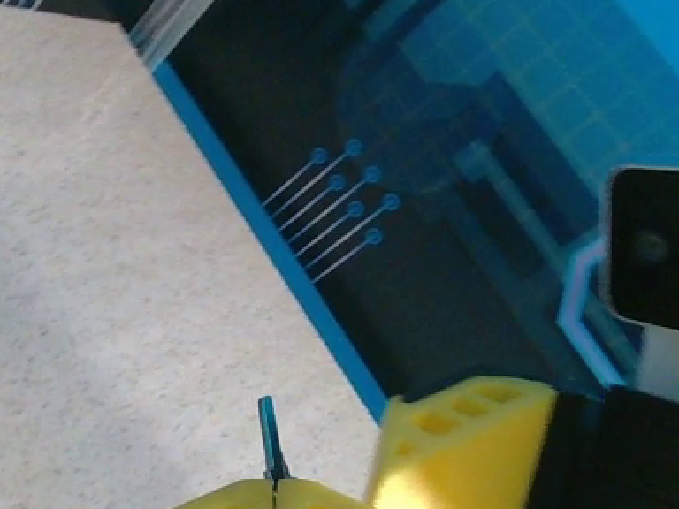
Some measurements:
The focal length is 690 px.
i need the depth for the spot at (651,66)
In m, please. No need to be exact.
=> Depth: 0.63 m.
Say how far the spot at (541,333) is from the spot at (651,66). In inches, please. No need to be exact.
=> Estimated: 10 in.
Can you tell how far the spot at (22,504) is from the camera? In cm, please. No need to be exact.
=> That's 40 cm.
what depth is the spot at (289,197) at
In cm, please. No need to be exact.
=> The camera is 81 cm from the spot at (289,197).
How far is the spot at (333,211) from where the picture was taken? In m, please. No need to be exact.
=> Roughly 0.78 m from the viewpoint.
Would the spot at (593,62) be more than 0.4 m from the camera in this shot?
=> yes
